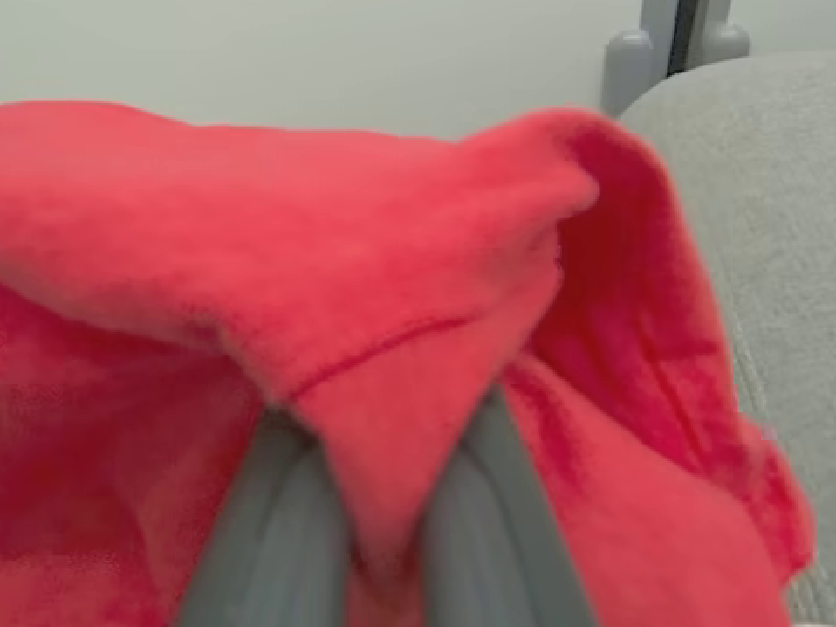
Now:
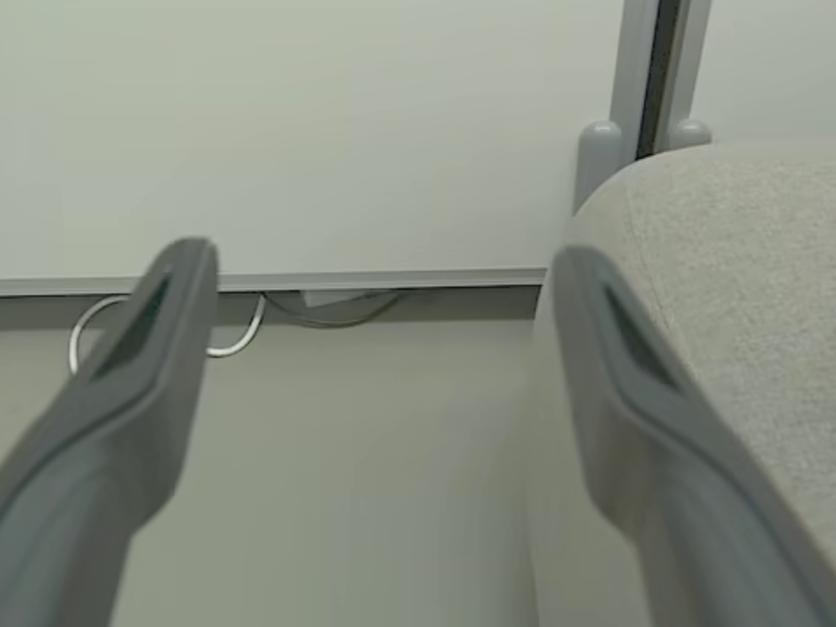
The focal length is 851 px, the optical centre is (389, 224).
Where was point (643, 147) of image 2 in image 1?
[676, 59]
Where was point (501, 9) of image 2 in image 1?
out of view
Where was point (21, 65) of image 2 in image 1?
out of view
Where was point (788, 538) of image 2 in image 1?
on the gripper
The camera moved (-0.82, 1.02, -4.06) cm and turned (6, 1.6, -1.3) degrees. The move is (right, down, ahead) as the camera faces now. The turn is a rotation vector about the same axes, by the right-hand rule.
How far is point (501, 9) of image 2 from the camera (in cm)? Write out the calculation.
Same point in image 1: out of view, so can't triangulate
Depth ≈ 71.7 cm
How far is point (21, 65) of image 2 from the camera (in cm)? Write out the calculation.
Same point in image 1: out of view, so can't triangulate
Depth ≈ 74.0 cm
